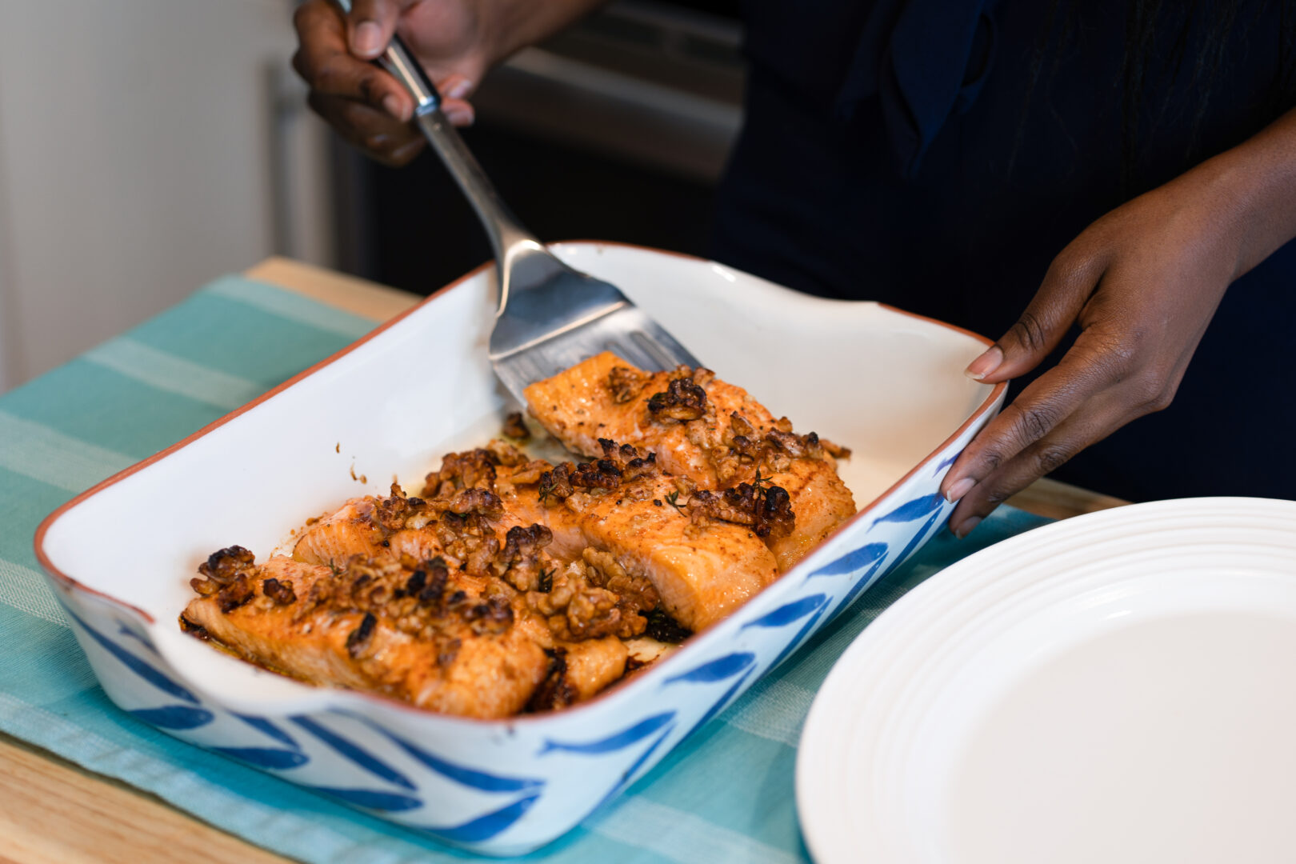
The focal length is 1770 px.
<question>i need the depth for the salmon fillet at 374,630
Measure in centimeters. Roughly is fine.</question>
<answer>63</answer>
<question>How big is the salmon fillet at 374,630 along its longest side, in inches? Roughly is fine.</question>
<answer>5</answer>
